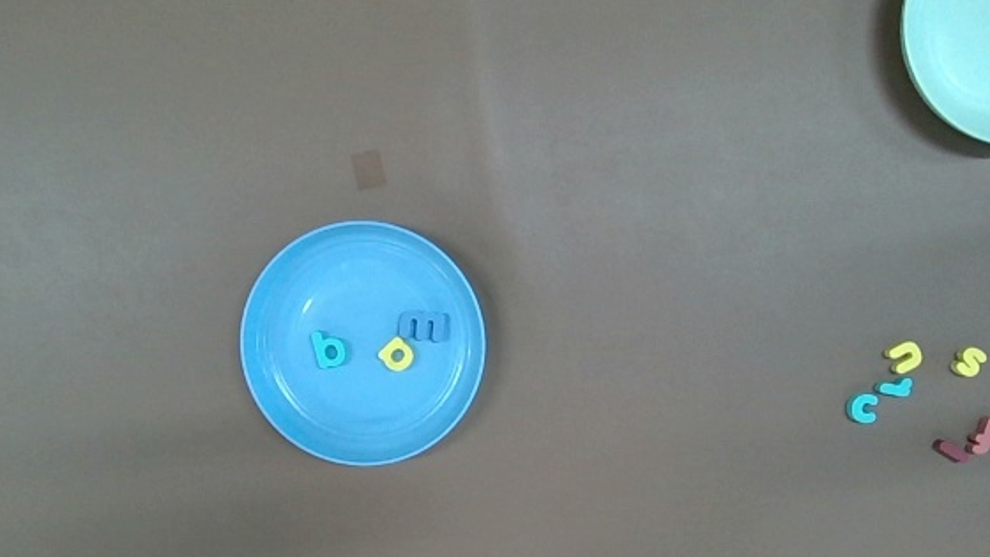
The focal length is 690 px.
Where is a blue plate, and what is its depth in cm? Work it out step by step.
Location: (352, 287)
Opposite edges: (241, 343), (485, 343)
Apparent span = 485 - 241 = 244 px
Real span ≈ 19.7 cm
Distance from the camera = focal length · real span / apparent span = 690 · 19.7 / 244 = 55.7 cm
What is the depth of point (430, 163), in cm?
56.3
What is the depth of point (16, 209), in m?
0.57
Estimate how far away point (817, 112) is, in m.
0.56
